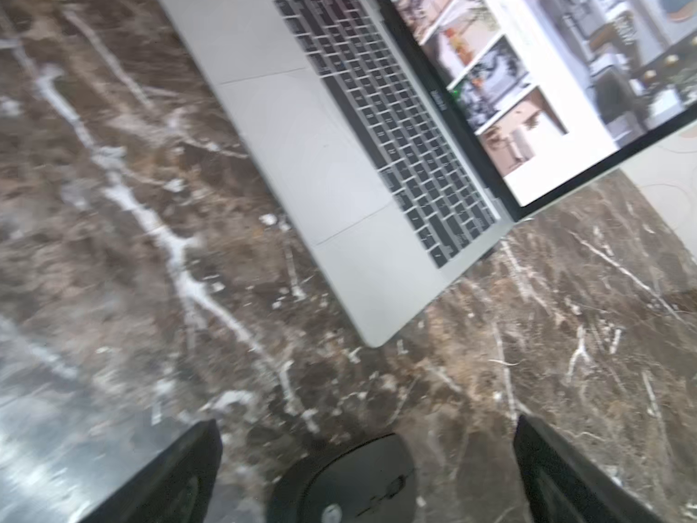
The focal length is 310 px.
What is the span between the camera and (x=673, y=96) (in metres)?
0.219

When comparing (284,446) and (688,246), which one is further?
(688,246)

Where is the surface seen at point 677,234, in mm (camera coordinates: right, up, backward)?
(603, 47, -522)

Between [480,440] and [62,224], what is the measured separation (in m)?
0.321

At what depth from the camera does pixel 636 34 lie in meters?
0.223

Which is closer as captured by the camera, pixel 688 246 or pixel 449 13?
pixel 449 13

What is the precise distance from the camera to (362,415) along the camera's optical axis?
21.9 centimetres

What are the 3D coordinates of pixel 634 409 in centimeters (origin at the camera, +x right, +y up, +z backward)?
(32.7, -15.7, -33.0)

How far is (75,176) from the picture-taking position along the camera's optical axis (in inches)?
7.83

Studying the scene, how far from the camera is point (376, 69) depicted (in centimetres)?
31.7

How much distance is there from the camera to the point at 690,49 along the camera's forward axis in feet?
0.680

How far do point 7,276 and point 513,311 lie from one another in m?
0.372

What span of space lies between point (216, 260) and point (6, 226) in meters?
0.105

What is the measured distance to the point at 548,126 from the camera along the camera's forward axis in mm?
278

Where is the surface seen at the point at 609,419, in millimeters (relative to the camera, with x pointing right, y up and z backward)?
(279, -157, -310)

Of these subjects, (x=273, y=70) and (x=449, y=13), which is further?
(x=449, y=13)

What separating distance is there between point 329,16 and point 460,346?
329 mm

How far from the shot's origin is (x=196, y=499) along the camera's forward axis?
0.286 feet

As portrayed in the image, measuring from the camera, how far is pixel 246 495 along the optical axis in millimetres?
183

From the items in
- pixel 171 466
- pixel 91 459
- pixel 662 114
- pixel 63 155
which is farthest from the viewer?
pixel 662 114

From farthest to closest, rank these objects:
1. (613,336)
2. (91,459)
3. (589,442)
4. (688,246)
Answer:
(688,246)
(613,336)
(589,442)
(91,459)

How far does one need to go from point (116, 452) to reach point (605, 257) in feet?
1.747

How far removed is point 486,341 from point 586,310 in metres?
0.170
